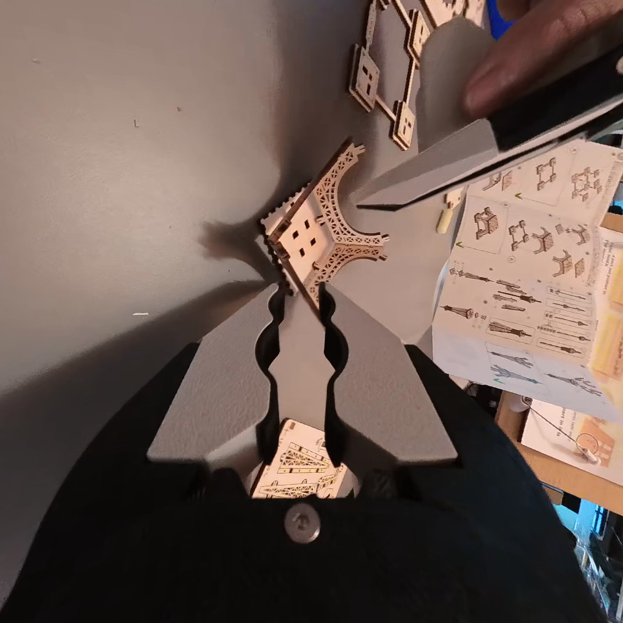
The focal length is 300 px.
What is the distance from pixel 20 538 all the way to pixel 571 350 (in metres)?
0.454

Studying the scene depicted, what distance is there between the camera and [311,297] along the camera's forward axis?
0.171 m

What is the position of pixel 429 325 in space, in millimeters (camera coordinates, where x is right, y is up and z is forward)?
(138, -17, 363)

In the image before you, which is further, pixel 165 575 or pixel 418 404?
pixel 418 404

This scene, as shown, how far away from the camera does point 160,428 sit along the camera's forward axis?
67 millimetres

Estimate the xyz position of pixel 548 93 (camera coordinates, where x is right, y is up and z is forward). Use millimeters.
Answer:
(81, 75, 107)

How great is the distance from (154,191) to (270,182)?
0.056 m

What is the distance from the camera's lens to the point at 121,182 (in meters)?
0.098

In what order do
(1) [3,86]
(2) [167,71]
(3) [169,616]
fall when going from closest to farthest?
(3) [169,616], (1) [3,86], (2) [167,71]

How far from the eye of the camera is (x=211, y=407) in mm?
73

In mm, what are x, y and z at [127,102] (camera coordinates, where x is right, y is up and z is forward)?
(-59, 67, 95)

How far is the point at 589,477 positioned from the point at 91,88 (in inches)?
19.73

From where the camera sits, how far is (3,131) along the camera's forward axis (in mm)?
75

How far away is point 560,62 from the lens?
11.0 cm

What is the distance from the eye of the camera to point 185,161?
0.112 meters

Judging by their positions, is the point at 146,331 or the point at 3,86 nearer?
the point at 3,86

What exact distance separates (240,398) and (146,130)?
0.095 meters

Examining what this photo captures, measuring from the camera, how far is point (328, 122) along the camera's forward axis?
0.553 ft

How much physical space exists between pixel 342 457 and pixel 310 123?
158 mm

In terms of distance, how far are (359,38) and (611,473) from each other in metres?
0.465

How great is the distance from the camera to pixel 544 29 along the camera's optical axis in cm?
10.4

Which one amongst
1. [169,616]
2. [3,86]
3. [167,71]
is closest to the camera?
[169,616]

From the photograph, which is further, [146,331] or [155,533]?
[146,331]
